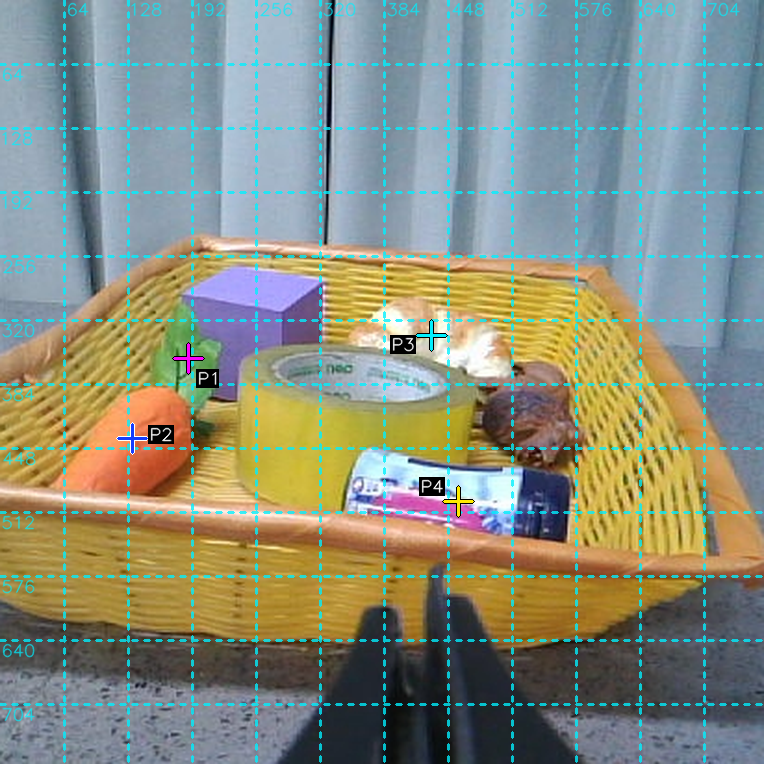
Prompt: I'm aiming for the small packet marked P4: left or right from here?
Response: right

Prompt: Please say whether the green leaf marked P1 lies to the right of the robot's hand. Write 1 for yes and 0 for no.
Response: 0

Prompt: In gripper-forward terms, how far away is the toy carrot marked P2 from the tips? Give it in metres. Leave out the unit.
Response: 0.262

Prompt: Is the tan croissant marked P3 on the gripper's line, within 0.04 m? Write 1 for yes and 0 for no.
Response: 0

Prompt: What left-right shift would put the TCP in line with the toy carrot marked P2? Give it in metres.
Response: left 0.119

